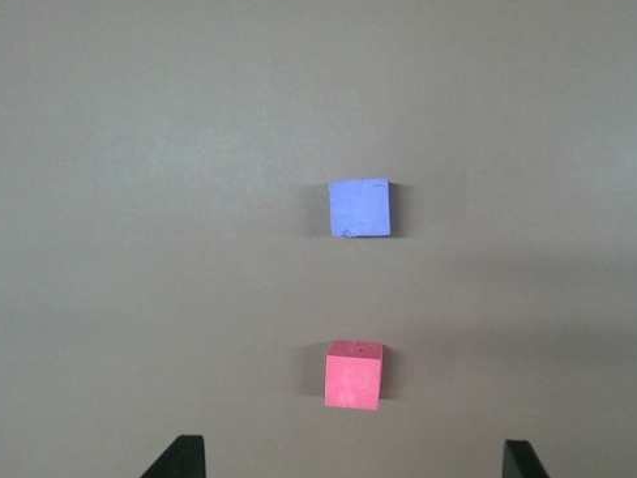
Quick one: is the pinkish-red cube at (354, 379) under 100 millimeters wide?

Yep

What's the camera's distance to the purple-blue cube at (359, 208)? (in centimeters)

53.0 centimeters

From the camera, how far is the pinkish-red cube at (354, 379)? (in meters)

0.556 meters

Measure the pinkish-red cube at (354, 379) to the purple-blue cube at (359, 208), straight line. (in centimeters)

18.6 centimeters

